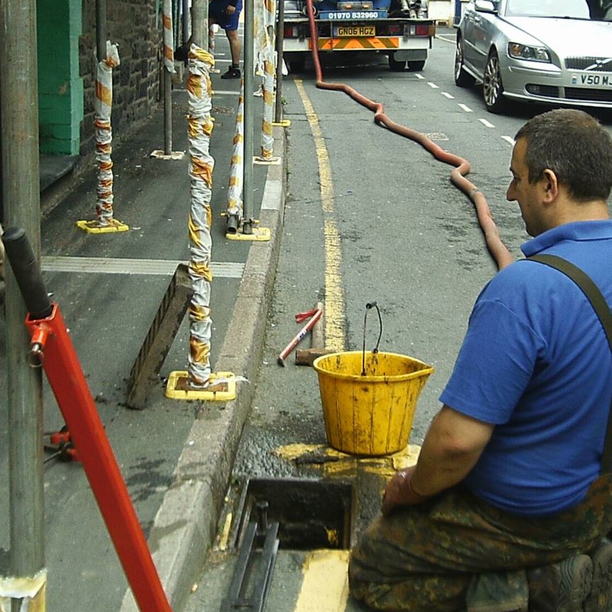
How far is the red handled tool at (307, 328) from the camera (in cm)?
609.6
